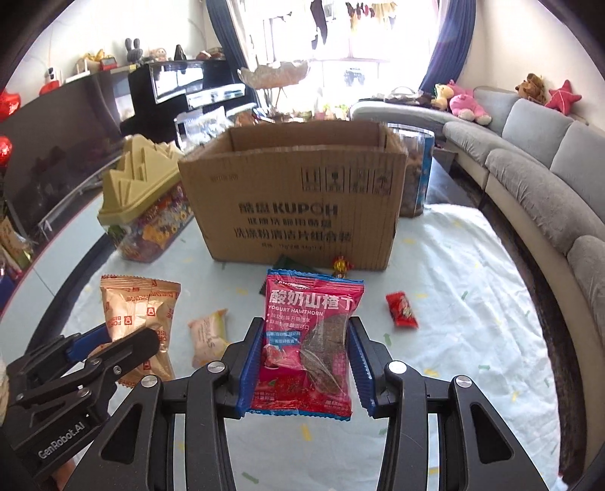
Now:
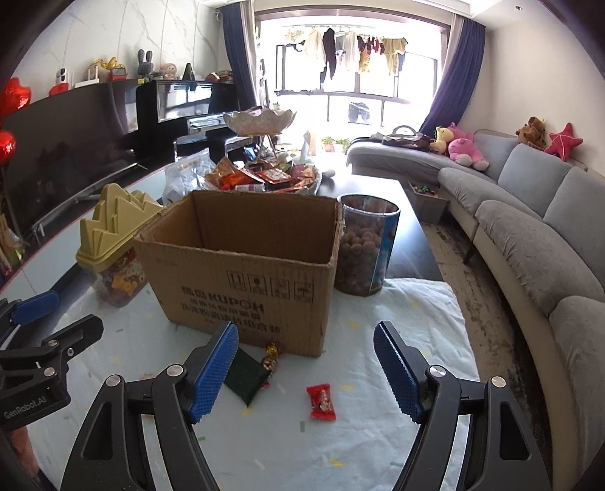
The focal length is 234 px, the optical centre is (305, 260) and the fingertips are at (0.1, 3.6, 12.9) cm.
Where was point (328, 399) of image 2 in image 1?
[409, 305]
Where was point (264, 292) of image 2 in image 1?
[341, 188]
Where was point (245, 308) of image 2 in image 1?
[315, 214]
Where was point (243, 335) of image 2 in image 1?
[306, 255]
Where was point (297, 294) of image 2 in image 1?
[376, 185]
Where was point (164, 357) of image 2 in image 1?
[211, 301]
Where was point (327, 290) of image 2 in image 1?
[402, 181]
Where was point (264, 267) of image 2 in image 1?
[345, 156]
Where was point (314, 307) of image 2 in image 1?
[390, 200]
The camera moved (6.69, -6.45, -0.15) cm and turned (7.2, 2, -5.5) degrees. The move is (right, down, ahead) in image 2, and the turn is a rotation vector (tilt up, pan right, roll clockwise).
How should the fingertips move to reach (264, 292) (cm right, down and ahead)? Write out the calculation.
Match in image 1: (341, 188)
Lens distortion: small
With the camera's turn undone = (341, 188) rotated by (-7.2, -2, 5.5) degrees = (337, 223)
Shift in x = 337 - 264 = 73 px
Pixels from centre = 337 - 305 = 32 px
Depth = (focal length * move right - pixels from centre * move ahead) / shift = (234 * 6.69 - 32 * (-0.15)) / 73 = (1565.46 - (-4.8)) / 73 = 1570.26 / 73 = 21.5 cm
Right of the camera = (x - centre x) * depth / focal length = (264 - 305) * 21.5 / 234 = -3.8 cm
Down from the camera = (y - centre y) * depth / focal length = (292 - 260) * 21.5 / 234 = 2.9 cm
From the fingertips = (right, down, depth) - fingertips = (-3.8, 2.9, 21.5) - (0.1, 3.6, 12.9) = (-3.9, -0.7, 8.6) cm
If I closed now, would that point be between the fingertips? no
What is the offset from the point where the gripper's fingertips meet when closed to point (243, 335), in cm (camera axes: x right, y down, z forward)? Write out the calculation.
Match in image 1: (306, 255)
Lens distortion: too large to triangulate
Depth: about 26.9 cm
Right of the camera: about -7.7 cm
Down from the camera: about 9.3 cm
From the fingertips = (right, down, depth) - fingertips = (-7.7, 9.3, 26.9) - (0.1, 3.6, 12.9) = (-7.8, 5.7, 14.0) cm
If I closed now, would that point be between the fingertips? no
